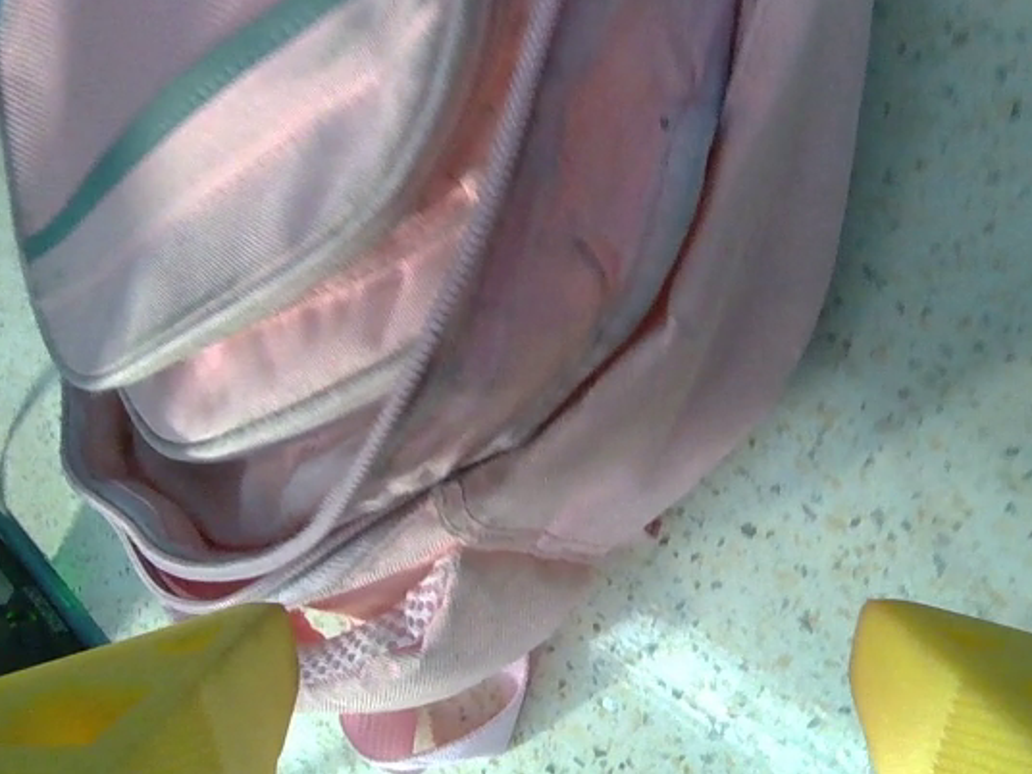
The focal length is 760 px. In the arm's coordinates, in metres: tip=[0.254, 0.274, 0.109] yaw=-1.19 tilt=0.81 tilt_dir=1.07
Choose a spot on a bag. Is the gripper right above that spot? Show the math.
Bag: pixel (428, 201)
Spot straight below the gripper: (808, 557)
Offset right in the image: about -0.049 m
Offset up in the image: about 0.074 m
Image right, in the arm's axes = (cos(yaw), sin(yaw)) = (cos(-1.19), sin(-1.19)) = (0.372, -0.928)
Image up, in the arm's axes = (-sin(yaw), cos(yaw)) = (0.928, 0.372)
Move = offset right * image right + offset up * image up = -0.049 * (0.372, -0.928) + 0.074 * (0.928, 0.372) = (0.050, 0.073) m
Target = tip + move = (0.254, 0.274) + (0.050, 0.073) = (0.304, 0.347) m
Length of the move = sqrt(0.050^2 + 0.073^2) = 0.088 m
Lined up (within 0.02 m)? 0.088 >= 0.02, so no
